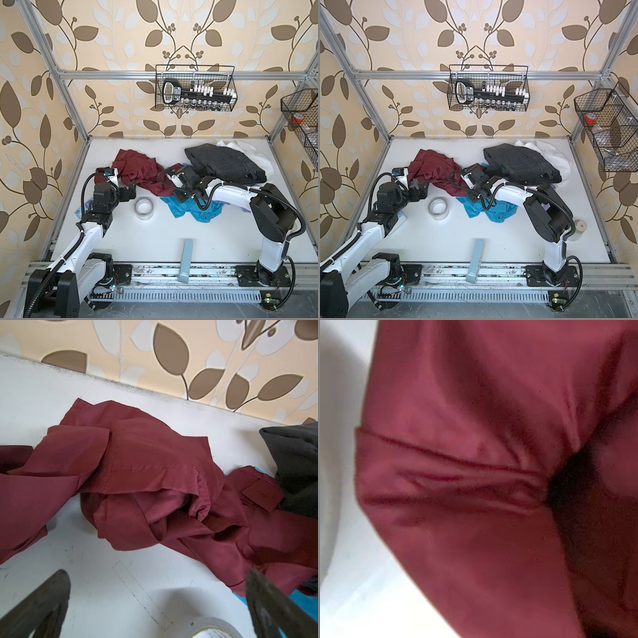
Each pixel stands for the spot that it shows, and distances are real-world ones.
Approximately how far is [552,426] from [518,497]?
0.020 m

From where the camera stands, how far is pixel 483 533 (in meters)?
0.112

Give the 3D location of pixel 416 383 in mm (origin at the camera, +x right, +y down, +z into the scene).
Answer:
(-13, -21, 121)

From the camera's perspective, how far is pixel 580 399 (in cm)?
11.4

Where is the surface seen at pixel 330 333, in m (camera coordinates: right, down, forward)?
(-0.048, -0.050, 0.201)

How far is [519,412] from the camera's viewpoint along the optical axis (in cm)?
11.7

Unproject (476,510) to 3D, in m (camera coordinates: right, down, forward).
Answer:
(0.000, 0.007, 0.116)

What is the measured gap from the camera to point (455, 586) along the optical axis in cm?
11.1

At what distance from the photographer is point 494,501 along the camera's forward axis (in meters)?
0.117

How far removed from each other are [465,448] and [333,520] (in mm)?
82

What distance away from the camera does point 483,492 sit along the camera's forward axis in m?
0.118

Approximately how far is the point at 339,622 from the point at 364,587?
0.014 meters

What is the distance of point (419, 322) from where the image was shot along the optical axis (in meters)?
0.124

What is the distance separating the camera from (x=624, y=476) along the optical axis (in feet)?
0.413

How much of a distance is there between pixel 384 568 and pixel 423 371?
0.263 ft

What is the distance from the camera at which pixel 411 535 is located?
0.386ft

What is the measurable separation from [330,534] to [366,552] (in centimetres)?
1.3
